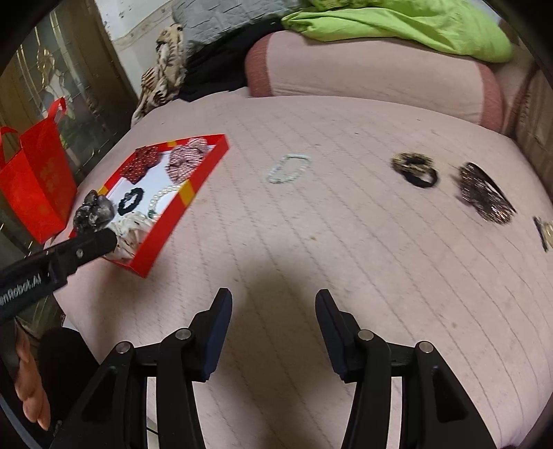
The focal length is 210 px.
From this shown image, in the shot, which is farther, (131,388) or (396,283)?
(396,283)

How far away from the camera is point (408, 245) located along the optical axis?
0.181 metres

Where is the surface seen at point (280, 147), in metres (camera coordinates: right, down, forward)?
(0.011, -0.142, 0.313)

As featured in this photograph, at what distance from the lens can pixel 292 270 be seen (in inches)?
7.51

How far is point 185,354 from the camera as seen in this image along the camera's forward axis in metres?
0.067

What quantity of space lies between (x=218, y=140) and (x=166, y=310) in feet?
0.935

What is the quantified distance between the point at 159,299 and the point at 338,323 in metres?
0.186

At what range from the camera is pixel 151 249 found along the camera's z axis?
217 millimetres

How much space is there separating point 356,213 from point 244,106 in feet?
1.446

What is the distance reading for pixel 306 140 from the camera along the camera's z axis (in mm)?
314

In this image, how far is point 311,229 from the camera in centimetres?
21.5

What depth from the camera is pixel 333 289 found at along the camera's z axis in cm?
17.3

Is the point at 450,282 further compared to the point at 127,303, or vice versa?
the point at 127,303

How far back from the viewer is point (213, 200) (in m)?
0.270

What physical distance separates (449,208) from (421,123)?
237 mm

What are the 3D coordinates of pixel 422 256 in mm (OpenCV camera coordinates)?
(146, 18, 170)

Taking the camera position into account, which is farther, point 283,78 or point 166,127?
point 166,127

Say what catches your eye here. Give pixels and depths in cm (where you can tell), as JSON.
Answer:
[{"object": "red tray", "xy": [188, 195], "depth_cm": 26.8}, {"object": "small bead bracelet", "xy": [289, 168]}]
